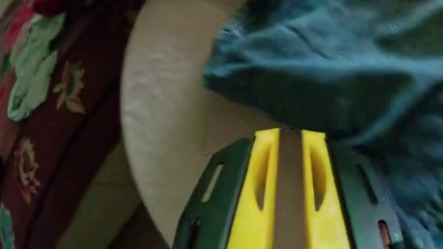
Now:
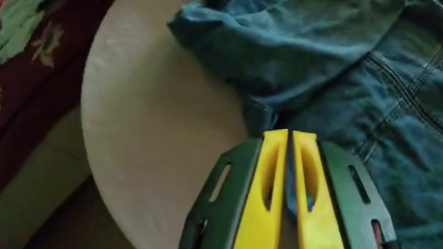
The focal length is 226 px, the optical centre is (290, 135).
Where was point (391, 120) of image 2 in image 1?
out of view
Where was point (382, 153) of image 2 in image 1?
out of view
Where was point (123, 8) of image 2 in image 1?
[150, 30]
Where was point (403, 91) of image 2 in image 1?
out of view
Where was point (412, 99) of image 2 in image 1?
out of view
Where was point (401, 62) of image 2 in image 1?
out of view
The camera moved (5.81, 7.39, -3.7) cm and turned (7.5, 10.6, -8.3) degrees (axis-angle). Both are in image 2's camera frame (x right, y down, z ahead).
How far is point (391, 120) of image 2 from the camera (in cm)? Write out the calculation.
Match in image 1: out of view, so can't triangulate
Depth ~ 28.2 cm
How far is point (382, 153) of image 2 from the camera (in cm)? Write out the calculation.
Match in image 1: out of view, so can't triangulate
Depth ~ 26.8 cm
